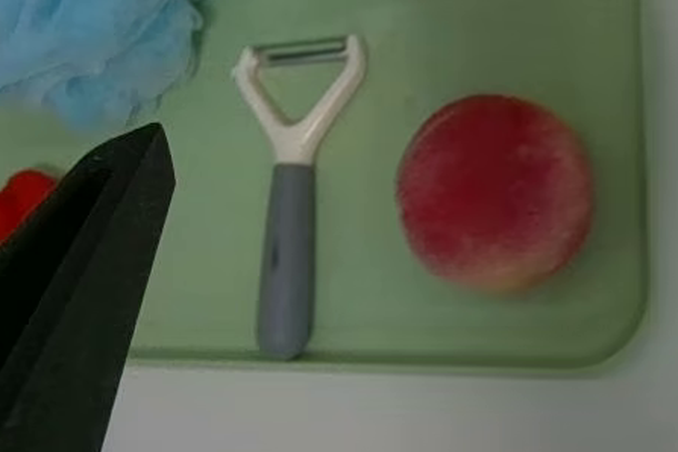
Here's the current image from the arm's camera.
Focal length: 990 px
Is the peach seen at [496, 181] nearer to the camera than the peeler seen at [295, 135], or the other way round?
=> peach
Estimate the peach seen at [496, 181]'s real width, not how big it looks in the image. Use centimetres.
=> 6.9
